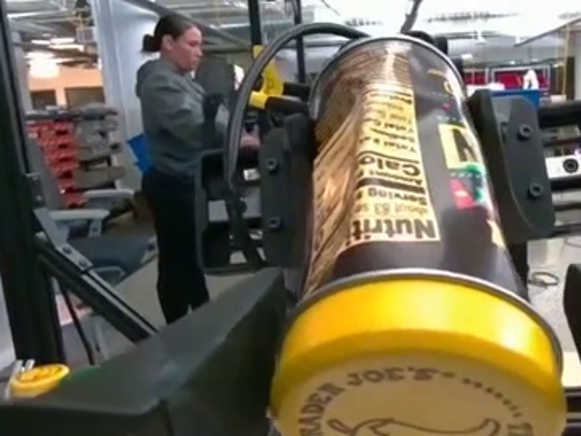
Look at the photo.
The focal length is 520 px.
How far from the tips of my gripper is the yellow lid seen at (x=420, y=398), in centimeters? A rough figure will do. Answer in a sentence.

The straight-line distance between the gripper tips and the yellow lid seen at (x=420, y=398) is 3 centimeters.

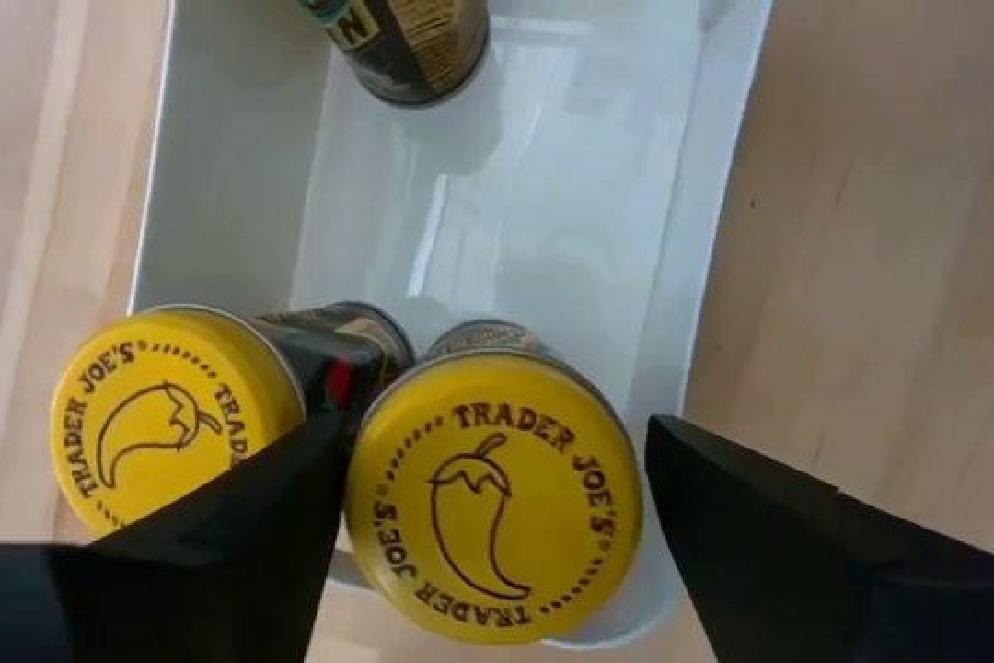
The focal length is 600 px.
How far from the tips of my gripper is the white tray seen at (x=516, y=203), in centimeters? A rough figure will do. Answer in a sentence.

The straight-line distance between the gripper tips and the white tray seen at (x=516, y=203) is 11 centimeters.

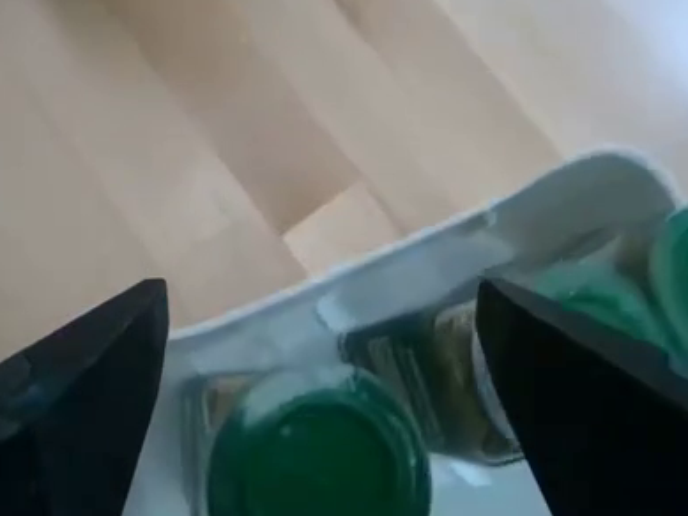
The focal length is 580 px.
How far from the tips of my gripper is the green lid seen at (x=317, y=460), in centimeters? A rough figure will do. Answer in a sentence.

The straight-line distance between the gripper tips and the green lid seen at (x=317, y=460) is 3 centimeters.

